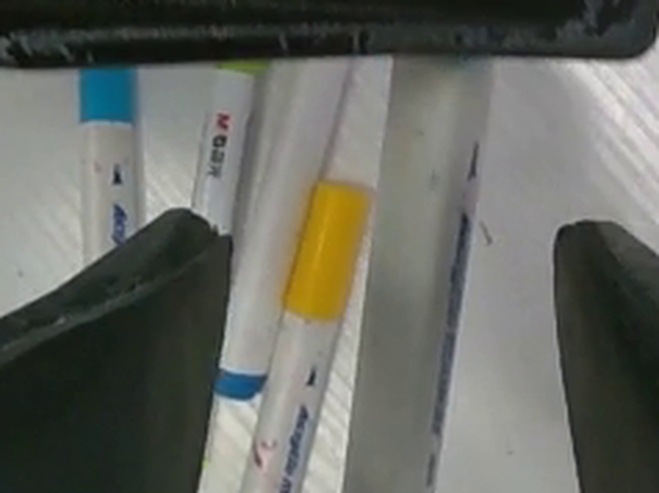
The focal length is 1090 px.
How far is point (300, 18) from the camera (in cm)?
11.1
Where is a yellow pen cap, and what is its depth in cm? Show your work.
Position in the image: (317, 292)
Edges: (310, 316), (347, 183)
Size in the image = √((347 − 310)² + (316 − 183)²) = 138 px
True size ≈ 3.1 cm
Depth = focal length × true size ÷ size in the image = 1090 × 3.1 ÷ 138 = 24.5 cm
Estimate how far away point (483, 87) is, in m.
0.136
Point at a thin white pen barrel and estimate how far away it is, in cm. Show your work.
Position in the image: (441, 98)
Edges: (360, 349), (453, 360)
Size in the image = √((453 − 360)² + (360 − 349)²) = 94 px
True size ≈ 1.2 cm
Depth = focal length × true size ÷ size in the image = 1090 × 1.2 ÷ 94 = 13.9 cm
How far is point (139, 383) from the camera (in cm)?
10.8
